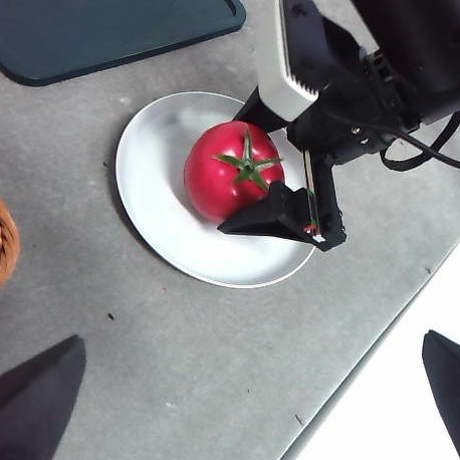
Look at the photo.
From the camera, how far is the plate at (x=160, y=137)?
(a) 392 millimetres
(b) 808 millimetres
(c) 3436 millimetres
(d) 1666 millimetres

(a)

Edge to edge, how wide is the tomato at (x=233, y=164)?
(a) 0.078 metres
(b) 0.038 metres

(a)

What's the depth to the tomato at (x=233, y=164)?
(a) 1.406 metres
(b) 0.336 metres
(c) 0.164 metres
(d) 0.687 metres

(b)

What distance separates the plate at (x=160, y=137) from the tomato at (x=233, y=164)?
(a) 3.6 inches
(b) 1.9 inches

(a)

